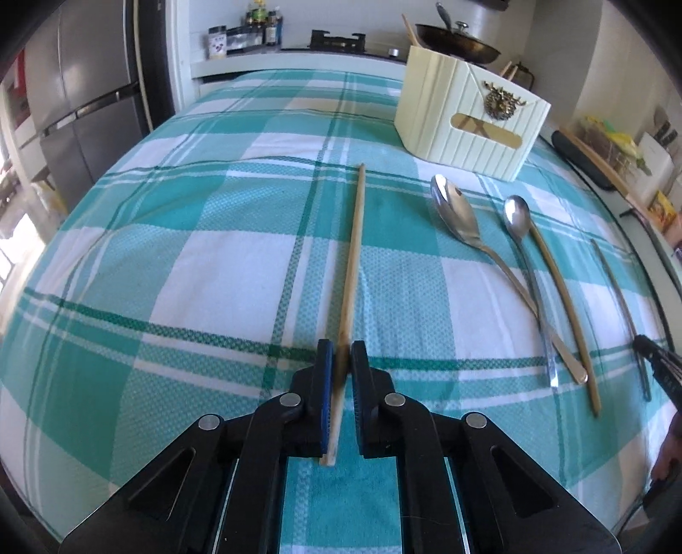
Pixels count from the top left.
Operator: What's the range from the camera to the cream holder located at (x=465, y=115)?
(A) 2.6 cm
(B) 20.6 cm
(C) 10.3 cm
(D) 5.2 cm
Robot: (B) 20.6 cm
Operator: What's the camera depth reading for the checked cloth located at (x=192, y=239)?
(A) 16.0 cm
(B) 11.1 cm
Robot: (A) 16.0 cm
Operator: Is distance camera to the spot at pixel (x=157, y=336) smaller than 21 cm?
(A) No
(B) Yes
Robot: (B) Yes
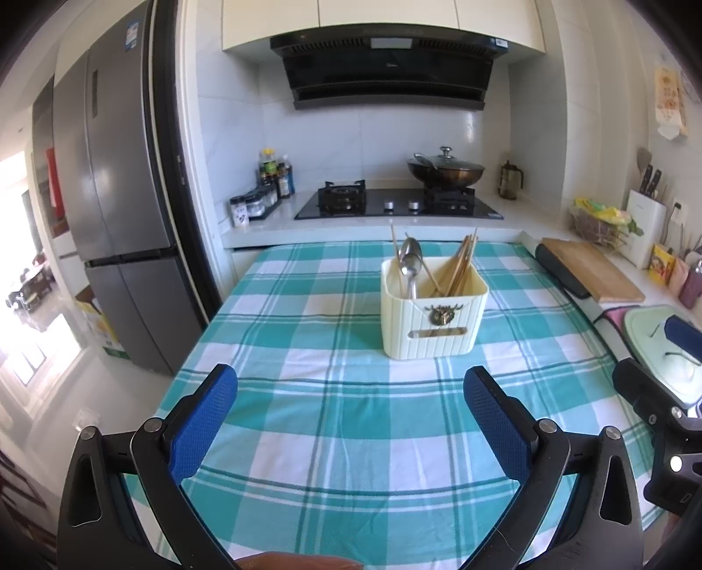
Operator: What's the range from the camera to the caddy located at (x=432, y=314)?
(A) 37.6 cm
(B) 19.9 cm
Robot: (A) 37.6 cm
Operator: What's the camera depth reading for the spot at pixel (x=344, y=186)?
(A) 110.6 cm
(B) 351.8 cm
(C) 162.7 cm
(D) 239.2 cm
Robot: (A) 110.6 cm
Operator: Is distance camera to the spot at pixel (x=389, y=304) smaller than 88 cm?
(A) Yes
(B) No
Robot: (A) Yes
